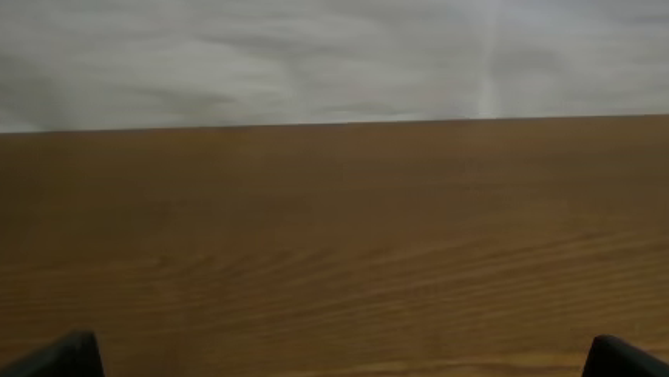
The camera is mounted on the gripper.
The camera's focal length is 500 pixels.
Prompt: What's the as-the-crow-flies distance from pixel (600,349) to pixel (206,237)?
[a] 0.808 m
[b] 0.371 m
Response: [b]

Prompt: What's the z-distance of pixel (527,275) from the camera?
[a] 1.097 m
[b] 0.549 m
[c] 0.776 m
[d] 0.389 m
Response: [d]

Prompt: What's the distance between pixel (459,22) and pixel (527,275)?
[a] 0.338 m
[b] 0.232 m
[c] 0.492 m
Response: [a]

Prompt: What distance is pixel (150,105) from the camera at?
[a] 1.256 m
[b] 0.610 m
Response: [b]

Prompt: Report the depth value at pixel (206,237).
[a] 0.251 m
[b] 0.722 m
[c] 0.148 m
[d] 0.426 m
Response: [d]

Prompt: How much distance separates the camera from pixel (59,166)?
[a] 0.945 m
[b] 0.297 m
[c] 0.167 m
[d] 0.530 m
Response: [d]

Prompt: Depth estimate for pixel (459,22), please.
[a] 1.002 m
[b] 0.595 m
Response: [b]

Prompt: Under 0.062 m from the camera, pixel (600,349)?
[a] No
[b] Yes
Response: [a]

